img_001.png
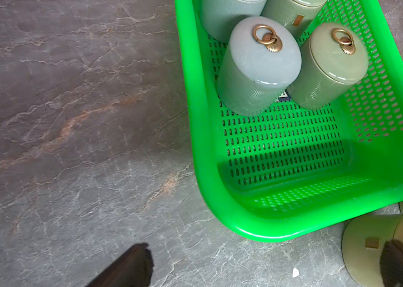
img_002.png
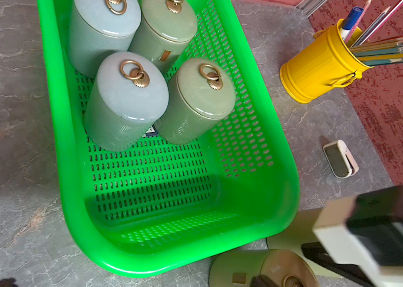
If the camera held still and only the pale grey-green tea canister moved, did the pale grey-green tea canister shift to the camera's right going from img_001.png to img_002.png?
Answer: no
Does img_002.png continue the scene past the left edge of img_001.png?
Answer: no
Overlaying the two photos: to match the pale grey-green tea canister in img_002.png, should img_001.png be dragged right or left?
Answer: left
